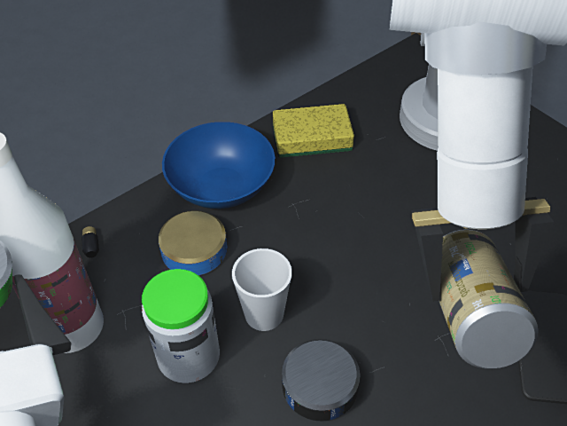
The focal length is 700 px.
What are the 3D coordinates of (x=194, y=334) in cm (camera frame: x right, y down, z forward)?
(-9.1, 12.3, 71.3)

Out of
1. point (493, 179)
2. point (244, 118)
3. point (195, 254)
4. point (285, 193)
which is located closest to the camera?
point (493, 179)

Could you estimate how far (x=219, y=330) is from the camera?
2.731ft

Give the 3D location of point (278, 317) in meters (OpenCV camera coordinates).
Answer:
(-0.006, 0.122, 0.817)

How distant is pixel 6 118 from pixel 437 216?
1955 millimetres

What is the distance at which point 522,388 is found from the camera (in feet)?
2.54

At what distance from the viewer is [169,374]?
30.51 inches

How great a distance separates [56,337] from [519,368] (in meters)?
0.51

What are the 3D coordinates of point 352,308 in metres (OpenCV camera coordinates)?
(0.084, 0.116, 0.851)

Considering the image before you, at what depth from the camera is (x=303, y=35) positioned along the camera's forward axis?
2.48 meters

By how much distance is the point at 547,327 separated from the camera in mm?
821

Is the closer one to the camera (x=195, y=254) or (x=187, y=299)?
(x=187, y=299)

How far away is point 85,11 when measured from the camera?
259.1 centimetres

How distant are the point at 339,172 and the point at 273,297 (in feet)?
0.96

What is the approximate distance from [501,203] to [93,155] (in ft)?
5.73

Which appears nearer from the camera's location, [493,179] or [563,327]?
[493,179]

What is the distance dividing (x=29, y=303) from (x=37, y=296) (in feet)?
0.45

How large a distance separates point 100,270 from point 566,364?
571mm

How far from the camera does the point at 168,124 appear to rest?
2.19 m

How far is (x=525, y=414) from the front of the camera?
29.97 inches

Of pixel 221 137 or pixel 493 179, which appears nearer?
pixel 493 179

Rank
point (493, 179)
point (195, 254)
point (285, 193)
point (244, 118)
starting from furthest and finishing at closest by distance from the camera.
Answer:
point (244, 118) → point (285, 193) → point (195, 254) → point (493, 179)

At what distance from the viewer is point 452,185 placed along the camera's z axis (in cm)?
53.5
